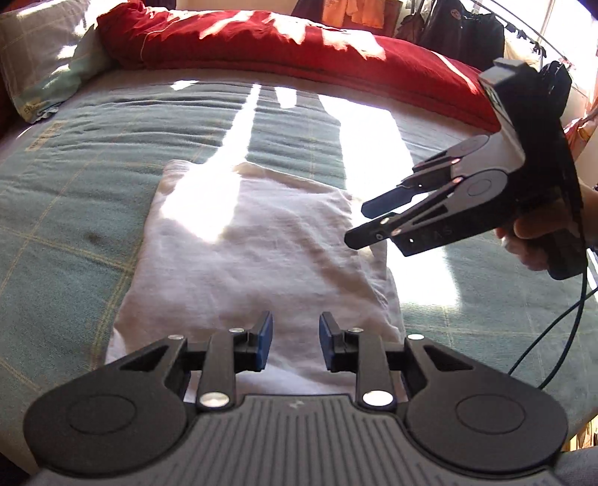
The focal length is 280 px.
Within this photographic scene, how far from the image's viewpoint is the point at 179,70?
1.982ft

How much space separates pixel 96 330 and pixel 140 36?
0.842 m

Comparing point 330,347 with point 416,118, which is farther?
point 416,118

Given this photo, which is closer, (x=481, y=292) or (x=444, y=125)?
(x=481, y=292)

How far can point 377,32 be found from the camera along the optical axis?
4.123ft

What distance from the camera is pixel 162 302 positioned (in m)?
0.187

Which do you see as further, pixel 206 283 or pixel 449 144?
pixel 449 144

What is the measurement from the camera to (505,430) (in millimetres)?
40

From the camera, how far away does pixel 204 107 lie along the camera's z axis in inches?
18.18

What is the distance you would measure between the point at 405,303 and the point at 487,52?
232.7 cm

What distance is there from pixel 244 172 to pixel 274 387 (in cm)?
23.6

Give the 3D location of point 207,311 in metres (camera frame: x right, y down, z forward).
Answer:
(-0.065, 0.043, 0.195)

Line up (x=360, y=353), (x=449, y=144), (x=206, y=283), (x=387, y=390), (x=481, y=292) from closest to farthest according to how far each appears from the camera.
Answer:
(x=387, y=390) < (x=360, y=353) < (x=206, y=283) < (x=481, y=292) < (x=449, y=144)

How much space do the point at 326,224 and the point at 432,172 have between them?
0.112 meters

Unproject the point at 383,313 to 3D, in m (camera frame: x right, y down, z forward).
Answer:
(0.071, 0.049, 0.216)

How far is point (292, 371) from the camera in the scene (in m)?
0.185

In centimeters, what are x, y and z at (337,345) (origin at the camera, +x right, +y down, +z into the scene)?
(1.6, 3.6, 10.2)

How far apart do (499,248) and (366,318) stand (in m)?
0.285

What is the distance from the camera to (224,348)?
0.087 metres

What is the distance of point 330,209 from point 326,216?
0.012m

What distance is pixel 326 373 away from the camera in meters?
0.188

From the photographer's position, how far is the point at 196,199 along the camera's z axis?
261mm

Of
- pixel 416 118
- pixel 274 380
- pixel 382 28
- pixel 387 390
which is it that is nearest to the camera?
pixel 387 390
